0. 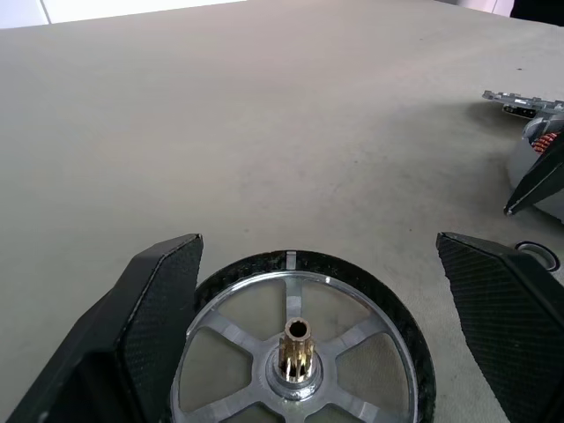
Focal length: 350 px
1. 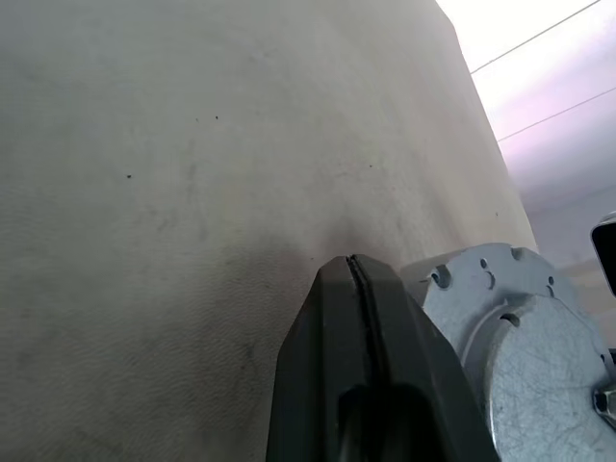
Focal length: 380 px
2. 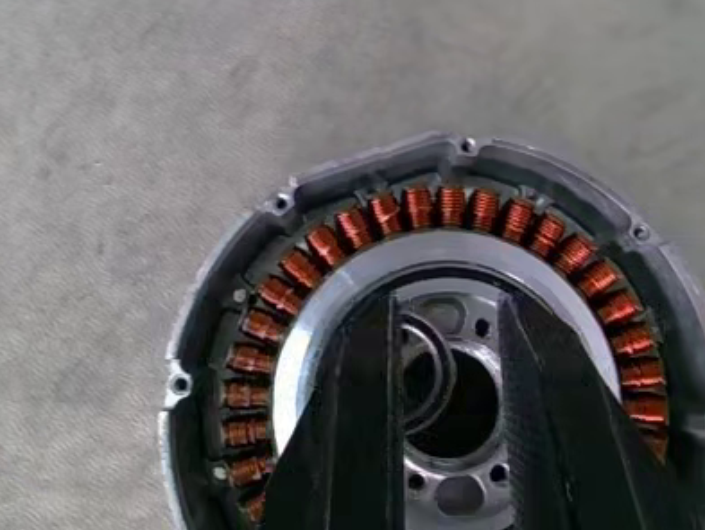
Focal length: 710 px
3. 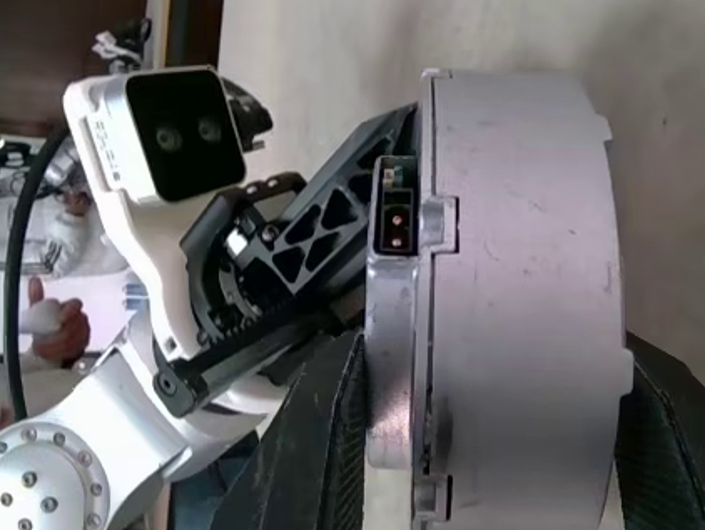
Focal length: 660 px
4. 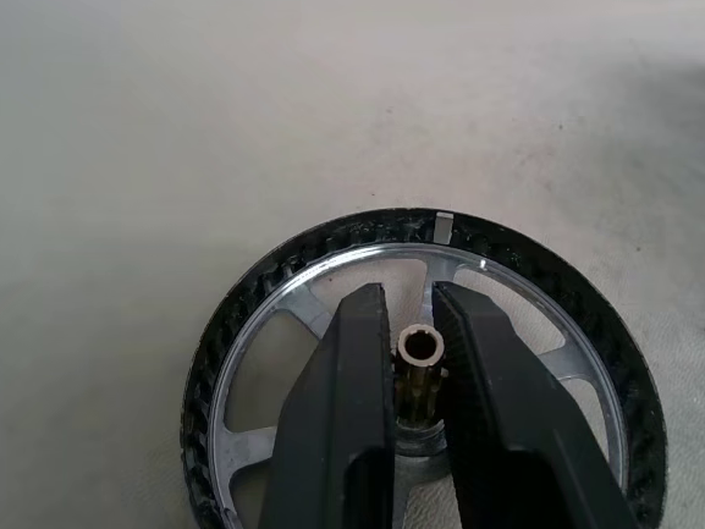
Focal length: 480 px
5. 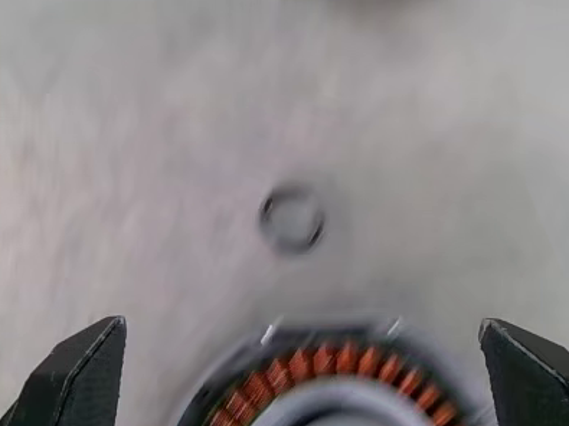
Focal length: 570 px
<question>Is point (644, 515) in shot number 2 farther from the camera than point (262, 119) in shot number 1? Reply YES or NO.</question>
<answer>NO</answer>
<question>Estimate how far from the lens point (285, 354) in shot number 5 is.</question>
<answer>14.4 cm</answer>
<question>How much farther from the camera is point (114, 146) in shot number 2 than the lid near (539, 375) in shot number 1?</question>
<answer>6.2 cm</answer>
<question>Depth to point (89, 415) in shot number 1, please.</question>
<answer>6.7 cm</answer>
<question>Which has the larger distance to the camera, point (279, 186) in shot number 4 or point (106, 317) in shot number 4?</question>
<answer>point (279, 186) in shot number 4</answer>
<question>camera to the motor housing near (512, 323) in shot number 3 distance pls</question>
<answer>8.0 cm</answer>
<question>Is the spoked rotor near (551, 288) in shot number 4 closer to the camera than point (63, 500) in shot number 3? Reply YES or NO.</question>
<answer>YES</answer>
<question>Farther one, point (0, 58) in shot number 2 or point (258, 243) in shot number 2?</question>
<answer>point (0, 58) in shot number 2</answer>
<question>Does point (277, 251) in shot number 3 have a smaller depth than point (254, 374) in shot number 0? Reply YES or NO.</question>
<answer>NO</answer>
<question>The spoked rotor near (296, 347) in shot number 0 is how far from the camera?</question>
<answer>9.1 cm</answer>
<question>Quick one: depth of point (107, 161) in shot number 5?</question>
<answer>16.2 cm</answer>
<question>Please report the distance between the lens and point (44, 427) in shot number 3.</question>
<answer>25.8 cm</answer>
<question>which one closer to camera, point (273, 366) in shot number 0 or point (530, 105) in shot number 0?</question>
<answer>point (273, 366) in shot number 0</answer>
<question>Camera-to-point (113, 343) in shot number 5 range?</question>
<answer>9.4 cm</answer>
